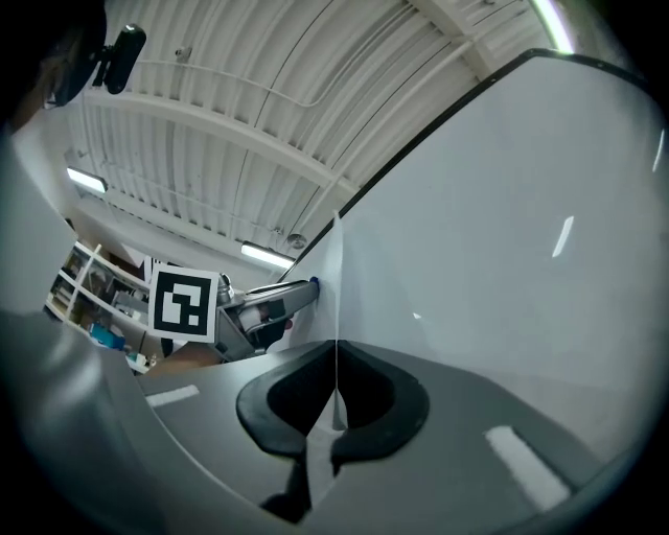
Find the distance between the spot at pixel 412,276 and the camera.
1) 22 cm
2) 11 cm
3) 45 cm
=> 2
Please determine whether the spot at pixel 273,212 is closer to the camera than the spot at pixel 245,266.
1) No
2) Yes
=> 2
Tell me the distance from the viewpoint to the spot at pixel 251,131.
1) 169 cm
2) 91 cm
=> 2
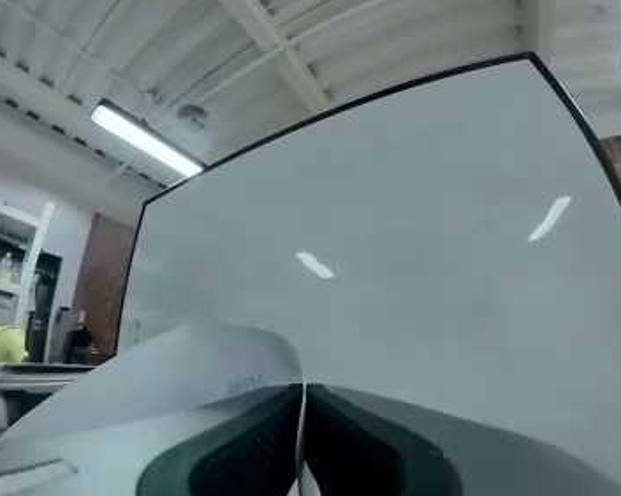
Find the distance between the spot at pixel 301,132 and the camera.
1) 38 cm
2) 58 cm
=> 2
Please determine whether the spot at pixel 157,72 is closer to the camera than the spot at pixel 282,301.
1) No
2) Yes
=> 1
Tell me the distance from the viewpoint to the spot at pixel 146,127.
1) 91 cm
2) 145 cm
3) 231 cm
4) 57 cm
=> 2
